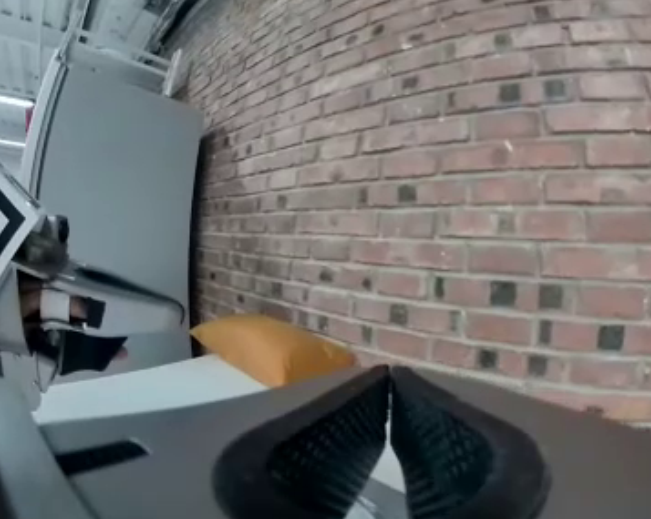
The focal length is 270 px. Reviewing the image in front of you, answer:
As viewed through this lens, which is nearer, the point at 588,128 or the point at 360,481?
the point at 360,481

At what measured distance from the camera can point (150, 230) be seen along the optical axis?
0.862 metres

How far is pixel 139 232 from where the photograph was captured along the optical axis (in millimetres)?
835

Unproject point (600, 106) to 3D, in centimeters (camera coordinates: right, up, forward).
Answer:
(42.2, 24.0, 25.2)

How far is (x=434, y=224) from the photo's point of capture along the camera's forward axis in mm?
461

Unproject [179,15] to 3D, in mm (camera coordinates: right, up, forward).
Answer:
(-1227, 1778, 1594)

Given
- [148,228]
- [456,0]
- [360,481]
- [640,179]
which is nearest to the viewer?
[360,481]

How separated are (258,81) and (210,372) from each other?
879mm

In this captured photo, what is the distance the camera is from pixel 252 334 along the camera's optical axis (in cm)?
57.5

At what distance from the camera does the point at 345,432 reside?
85 mm

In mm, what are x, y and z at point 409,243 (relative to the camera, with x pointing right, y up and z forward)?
(156, 30, 496)

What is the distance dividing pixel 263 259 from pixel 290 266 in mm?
118

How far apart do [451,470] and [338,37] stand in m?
0.849

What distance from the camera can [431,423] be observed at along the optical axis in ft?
0.256

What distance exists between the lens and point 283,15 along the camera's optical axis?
77.3 cm

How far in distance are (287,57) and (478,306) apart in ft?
2.876

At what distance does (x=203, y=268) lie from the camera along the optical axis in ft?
3.461

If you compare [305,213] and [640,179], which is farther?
[305,213]

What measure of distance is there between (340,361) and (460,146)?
0.484 m

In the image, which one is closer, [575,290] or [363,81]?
[575,290]

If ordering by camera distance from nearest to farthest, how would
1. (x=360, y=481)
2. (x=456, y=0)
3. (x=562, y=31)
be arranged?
1. (x=360, y=481)
2. (x=562, y=31)
3. (x=456, y=0)

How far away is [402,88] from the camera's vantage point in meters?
0.491

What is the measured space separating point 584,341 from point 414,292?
30.5 cm
